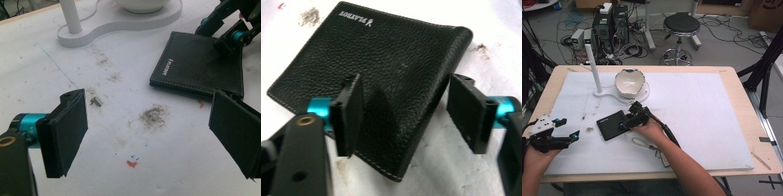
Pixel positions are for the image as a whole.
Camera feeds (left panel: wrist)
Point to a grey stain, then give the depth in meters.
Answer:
[153,114], 0.185 meters

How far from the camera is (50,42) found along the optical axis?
0.951 ft

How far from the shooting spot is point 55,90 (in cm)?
21.5

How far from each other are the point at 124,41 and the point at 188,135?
183 mm

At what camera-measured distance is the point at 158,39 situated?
28.3 cm

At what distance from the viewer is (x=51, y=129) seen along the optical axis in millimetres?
69

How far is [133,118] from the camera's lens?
0.599 feet

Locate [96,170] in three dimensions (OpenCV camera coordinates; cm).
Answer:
(-2.8, 6.1, 14.9)

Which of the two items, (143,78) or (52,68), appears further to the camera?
(52,68)

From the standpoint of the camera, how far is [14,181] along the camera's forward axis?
49mm

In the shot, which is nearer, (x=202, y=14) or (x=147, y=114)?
(x=147, y=114)

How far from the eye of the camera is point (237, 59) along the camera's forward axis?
0.714 feet

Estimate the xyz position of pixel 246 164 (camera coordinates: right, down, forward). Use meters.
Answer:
(0.050, 0.029, 0.075)

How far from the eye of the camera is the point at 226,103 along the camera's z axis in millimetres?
91

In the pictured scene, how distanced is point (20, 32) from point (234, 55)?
1.138ft

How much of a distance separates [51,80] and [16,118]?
0.157 m

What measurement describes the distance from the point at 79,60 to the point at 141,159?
169mm

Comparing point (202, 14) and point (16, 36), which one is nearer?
point (16, 36)
